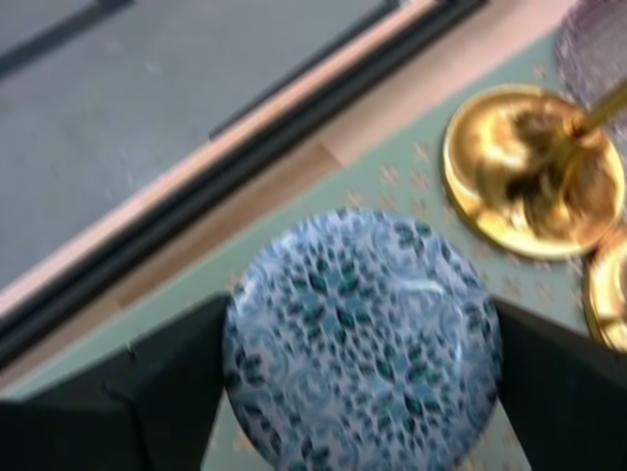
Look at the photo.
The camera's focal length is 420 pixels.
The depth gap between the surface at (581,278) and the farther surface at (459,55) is 8 inches.
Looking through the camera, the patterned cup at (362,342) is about 4 inches away.
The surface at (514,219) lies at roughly 5 inches from the camera.
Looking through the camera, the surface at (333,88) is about 12 inches away.
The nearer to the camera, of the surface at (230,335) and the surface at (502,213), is the surface at (230,335).
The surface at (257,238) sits 5 inches from the camera.
